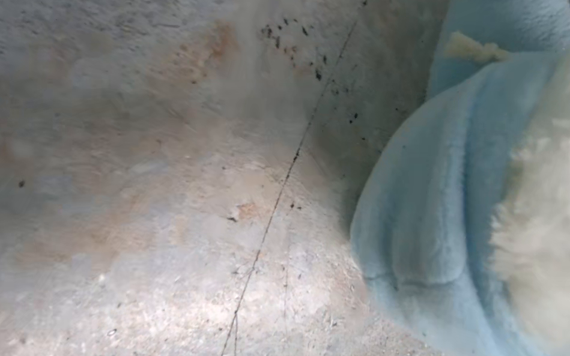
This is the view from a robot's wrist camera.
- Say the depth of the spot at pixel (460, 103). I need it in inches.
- 4.9 in
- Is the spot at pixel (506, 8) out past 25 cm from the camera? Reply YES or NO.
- NO
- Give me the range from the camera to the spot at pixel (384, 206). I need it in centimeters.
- 13.8 cm
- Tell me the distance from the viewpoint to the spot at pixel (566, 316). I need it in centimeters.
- 10.3 cm
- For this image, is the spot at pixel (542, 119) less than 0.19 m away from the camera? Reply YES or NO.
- YES
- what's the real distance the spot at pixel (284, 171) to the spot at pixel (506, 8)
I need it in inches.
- 4.4 in
